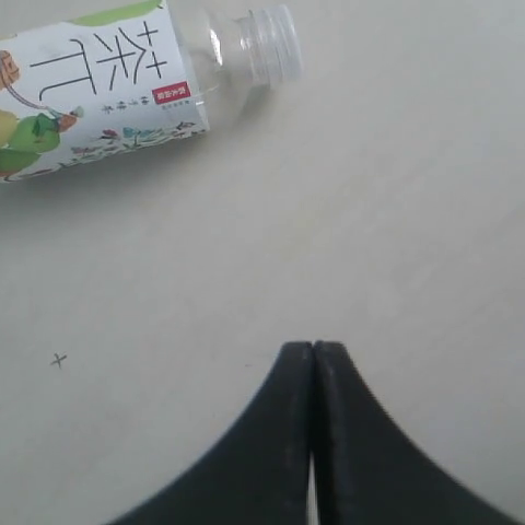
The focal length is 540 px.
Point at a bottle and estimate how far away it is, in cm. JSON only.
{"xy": [97, 86], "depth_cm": 24.7}
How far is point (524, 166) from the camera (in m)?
0.319
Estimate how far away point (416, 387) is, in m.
0.313
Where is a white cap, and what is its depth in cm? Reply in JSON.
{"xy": [275, 26], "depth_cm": 26.7}
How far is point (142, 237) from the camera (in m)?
0.307
